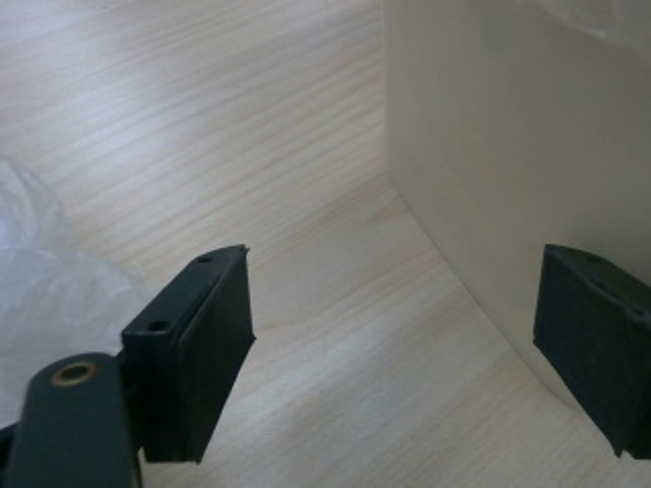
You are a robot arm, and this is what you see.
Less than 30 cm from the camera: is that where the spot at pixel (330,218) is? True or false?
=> true
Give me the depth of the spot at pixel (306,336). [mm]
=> 160 mm
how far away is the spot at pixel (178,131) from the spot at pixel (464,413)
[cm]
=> 17.7 cm
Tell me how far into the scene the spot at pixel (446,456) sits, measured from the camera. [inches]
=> 5.3 in
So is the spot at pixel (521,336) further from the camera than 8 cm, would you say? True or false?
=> true
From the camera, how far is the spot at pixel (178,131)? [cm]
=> 21.8 cm
